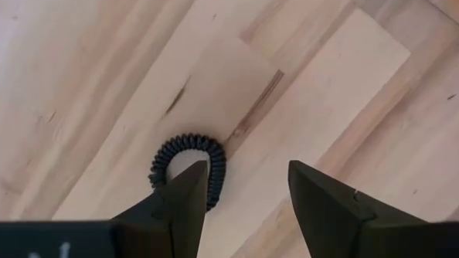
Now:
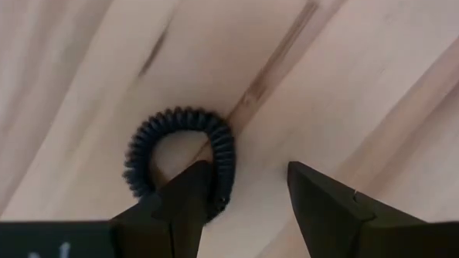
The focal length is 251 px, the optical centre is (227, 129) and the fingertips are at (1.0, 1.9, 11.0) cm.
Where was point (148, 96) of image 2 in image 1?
[170, 126]
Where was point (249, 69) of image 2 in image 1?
[239, 112]
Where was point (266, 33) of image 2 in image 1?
[249, 88]
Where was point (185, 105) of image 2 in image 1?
[196, 132]
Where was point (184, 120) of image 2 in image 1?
[194, 142]
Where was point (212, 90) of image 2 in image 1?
[213, 124]
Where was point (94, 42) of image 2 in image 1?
[136, 92]
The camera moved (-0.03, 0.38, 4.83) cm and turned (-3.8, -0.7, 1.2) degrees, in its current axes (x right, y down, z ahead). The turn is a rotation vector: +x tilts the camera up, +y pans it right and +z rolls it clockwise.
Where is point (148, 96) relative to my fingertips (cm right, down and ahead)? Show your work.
In image 1: (170, 126)
Lens distortion: small
Corrected for the turn = (170, 126) rotated by (3.8, 0.7, -1.2) degrees = (173, 111)
Disparity in x = 173 - 148 = 25 px
Pixels from centre = 173 - 227 = -54 px
Depth = (focal length · move right - pixels from centre · move ahead) / disparity = (251 · (-0.03) - (-54) · 4.83) / 25 = (-7.53 - (-260.82)) / 25 = 253.29 / 25 = 10.1 cm
Right of the camera = (x - centre x) · depth / focal length = (148 - 227) · 10.1 / 251 = -3.2 cm
Down from the camera = (y - centre y) · depth / focal length = (96 - 129) · 10.1 / 251 = -1.3 cm
Offset = (right, down, depth) - fingertips = (-3.2, -1.3, 10.1) - (1.0, 1.9, 11.0) = (-4.2, -3.2, -0.9) cm
If I closed now, would that point be between the fingertips? no
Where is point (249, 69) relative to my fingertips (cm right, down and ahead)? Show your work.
In image 1: (239, 112)
Lens distortion: small
Corrected for the turn = (239, 112) rotated by (3.8, 0.7, -1.2) degrees = (242, 95)
Disparity in y = 95 - 69 = 26 px
Pixels from centre = 95 - 129 = -34 px
Depth = (focal length · move down - pixels from centre · move ahead) / disparity = (251 · 0.38 - (-34) · 4.83) / 26 = (95.38 - (-164.22)) / 26 = 259.6 / 26 = 10.0 cm
Right of the camera = (x - centre x) · depth / focal length = (249 - 227) · 10.0 / 251 = 0.9 cm
Down from the camera = (y - centre y) · depth / focal length = (69 - 129) · 10.0 / 251 = -2.4 cm
Offset = (right, down, depth) - fingertips = (0.9, -2.4, 10.0) - (1.0, 1.9, 11.0) = (-0.1, -4.3, -1.0) cm
If I closed now, would that point be between the fingertips? no
